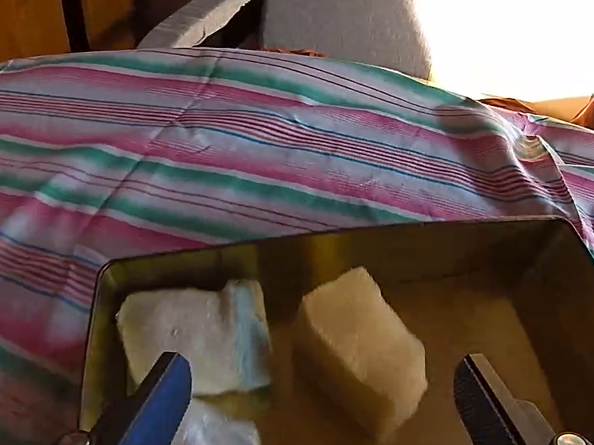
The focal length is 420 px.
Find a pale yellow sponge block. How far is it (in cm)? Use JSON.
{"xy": [358, 354], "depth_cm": 16.5}
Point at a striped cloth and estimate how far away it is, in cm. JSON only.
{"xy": [54, 178], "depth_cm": 28.9}
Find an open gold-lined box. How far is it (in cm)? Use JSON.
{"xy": [581, 259], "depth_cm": 21.9}
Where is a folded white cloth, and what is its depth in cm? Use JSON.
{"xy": [189, 333], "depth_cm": 17.8}
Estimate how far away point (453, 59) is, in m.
0.798
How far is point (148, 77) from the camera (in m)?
0.375
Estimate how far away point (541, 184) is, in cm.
31.1
